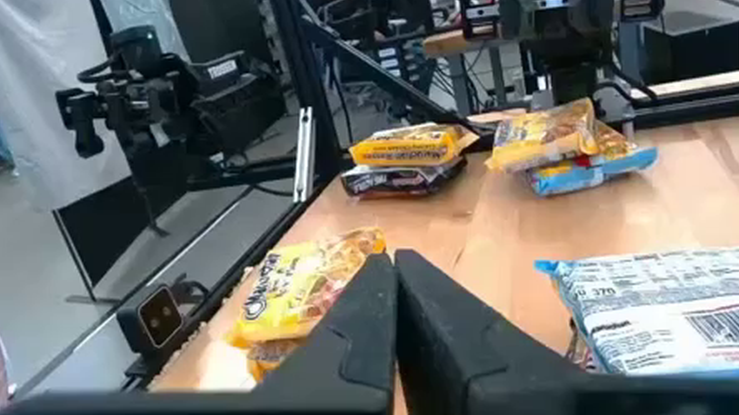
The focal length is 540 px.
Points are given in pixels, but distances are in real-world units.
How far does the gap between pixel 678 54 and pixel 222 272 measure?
2.304 m

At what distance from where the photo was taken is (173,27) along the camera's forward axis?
353.9 centimetres

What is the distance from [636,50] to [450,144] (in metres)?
2.339

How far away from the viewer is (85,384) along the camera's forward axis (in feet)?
6.544

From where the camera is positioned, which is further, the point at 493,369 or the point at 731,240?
the point at 731,240

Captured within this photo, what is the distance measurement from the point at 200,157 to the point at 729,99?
29.92 inches

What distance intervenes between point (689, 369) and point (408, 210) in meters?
0.397

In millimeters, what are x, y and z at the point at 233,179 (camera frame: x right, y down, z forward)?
(-232, -49, 911)

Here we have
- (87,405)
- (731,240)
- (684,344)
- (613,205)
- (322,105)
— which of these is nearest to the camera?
(87,405)

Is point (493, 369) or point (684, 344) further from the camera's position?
point (684, 344)

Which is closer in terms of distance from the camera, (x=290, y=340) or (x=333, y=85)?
(x=290, y=340)

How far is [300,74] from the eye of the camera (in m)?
0.768

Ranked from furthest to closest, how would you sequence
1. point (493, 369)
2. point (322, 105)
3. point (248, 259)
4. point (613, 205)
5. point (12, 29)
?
1. point (12, 29)
2. point (322, 105)
3. point (248, 259)
4. point (613, 205)
5. point (493, 369)

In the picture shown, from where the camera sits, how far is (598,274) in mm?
325

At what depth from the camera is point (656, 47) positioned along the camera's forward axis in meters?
2.407

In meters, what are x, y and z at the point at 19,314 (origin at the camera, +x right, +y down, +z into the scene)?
(-1.761, 0.537, 2.596)

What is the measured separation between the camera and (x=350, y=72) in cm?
79.1

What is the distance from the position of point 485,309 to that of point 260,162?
0.860 m

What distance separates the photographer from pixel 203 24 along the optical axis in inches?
145.88

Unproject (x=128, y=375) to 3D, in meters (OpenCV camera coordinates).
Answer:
(-0.205, 0.143, 0.449)

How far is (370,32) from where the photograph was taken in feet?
7.305

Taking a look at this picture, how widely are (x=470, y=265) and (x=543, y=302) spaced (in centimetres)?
8.5

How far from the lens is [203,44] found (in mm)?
3738
